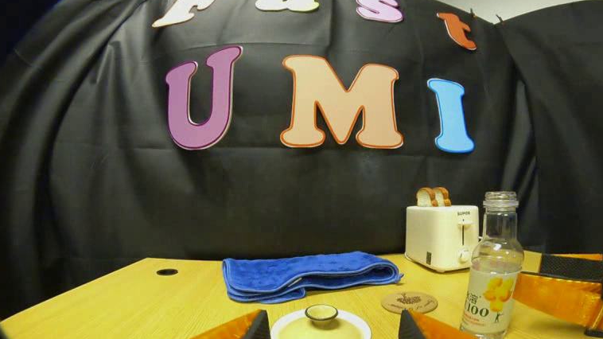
How far does the camera sit from the white toaster at <441, 234>? Tell me briefly.
Answer:
The camera is 46.2 centimetres from the white toaster at <441, 234>.
I'd like the distance from the camera to the round brown coaster at <409, 302>. Tell me briefly.
Answer:
31.1 centimetres, roughly.
Depth of the spot at <129, 158> from the viewer? Tell me briefly.
Answer:
Around 63.4 centimetres.
Range to the folded blue towel at <308, 274>? Tell me briefly.
Answer:
Its depth is about 40.4 centimetres.
Could you figure out which of the spot at <351, 62> and the spot at <464, 329> is farther away? Tell me briefly.
Answer:
The spot at <351, 62> is the farther one.
